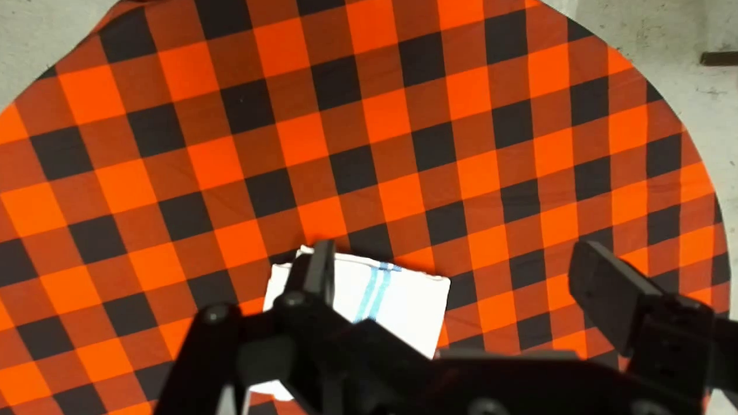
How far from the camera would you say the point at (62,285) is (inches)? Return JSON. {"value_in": 15.9}
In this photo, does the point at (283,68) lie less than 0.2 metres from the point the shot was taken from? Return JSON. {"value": false}
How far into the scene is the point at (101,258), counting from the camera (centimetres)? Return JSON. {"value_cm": 40.2}
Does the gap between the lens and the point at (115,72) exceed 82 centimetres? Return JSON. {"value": false}
